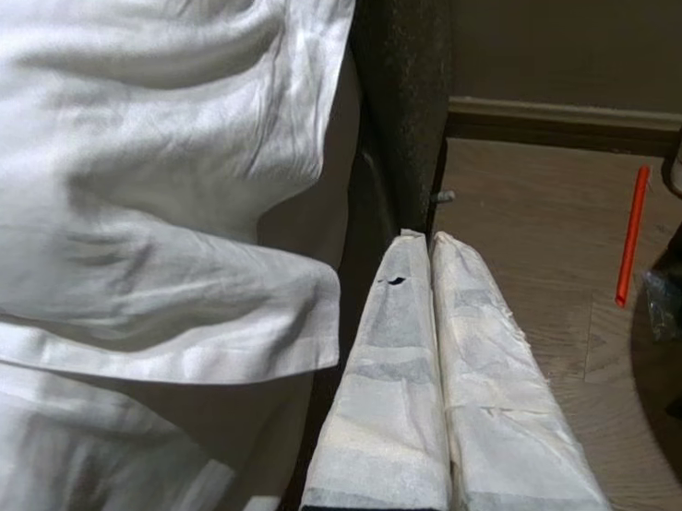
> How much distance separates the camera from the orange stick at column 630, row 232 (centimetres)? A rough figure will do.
Around 84cm.
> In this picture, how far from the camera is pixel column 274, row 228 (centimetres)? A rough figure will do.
37cm.
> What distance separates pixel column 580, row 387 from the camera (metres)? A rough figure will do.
The depth is 0.74m.
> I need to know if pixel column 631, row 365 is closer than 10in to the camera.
No
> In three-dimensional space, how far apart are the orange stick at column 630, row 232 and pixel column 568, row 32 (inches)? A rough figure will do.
Around 12in, point to point.
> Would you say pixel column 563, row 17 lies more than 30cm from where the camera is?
Yes
